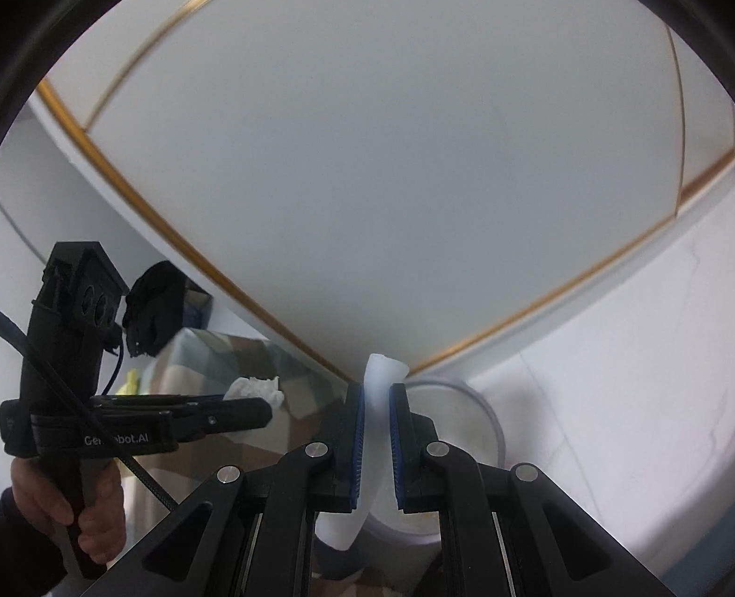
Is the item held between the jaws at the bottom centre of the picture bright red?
No, the item held between the jaws is white.
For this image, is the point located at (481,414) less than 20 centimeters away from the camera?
No
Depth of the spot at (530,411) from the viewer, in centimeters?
41.3 centimeters
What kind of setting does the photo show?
An indoor space with pale surfaces
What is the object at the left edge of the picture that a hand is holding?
It is a black hand-held gripper device with white lettering on its side.
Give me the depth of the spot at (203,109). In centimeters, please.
16.6 centimeters
